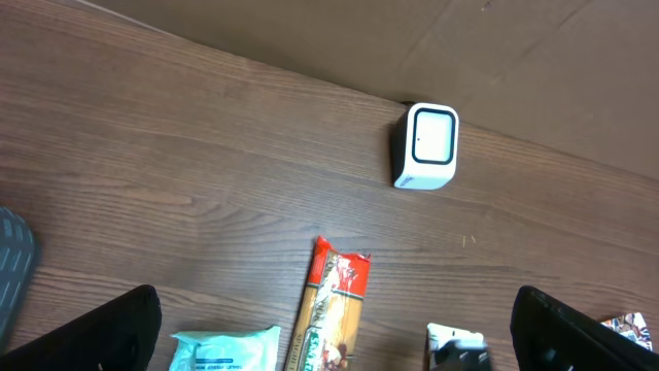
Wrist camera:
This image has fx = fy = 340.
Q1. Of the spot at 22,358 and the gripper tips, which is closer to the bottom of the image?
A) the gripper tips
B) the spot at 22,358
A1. B

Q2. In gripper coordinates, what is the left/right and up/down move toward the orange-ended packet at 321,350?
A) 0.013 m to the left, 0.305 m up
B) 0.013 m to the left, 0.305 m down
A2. B

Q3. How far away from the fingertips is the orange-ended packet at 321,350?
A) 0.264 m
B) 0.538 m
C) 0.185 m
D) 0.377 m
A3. D

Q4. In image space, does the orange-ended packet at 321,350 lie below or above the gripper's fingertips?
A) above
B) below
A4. B

